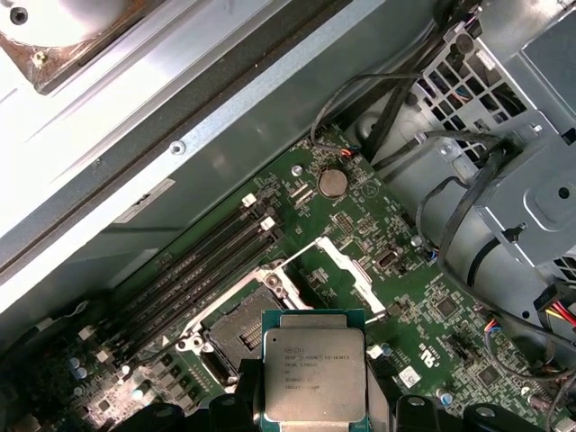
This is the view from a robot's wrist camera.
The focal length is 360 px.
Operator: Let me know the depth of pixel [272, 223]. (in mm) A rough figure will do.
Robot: 243
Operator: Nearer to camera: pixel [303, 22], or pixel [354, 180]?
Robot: pixel [303, 22]
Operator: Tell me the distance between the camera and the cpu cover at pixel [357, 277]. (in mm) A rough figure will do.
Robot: 258
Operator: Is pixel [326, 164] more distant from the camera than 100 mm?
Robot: yes
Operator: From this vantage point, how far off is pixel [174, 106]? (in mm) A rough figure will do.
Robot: 112
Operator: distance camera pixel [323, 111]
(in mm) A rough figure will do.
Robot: 221
